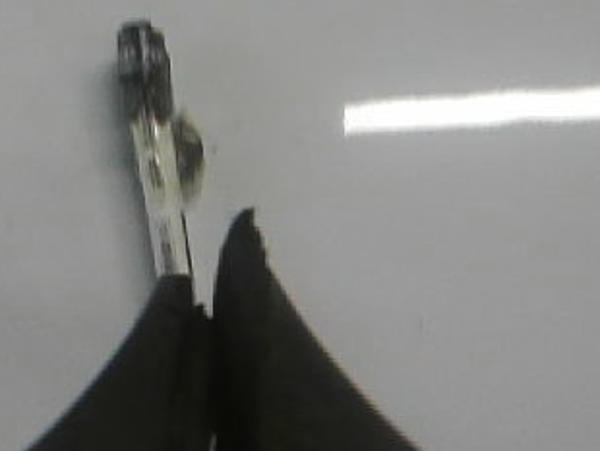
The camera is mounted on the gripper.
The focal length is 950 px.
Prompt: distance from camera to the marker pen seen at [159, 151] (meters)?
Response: Close to 0.377 meters.

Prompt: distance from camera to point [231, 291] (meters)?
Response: Close to 0.116 meters.

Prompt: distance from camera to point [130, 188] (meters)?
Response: Close to 0.400 meters.

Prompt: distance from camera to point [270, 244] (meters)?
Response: Close to 0.403 meters.

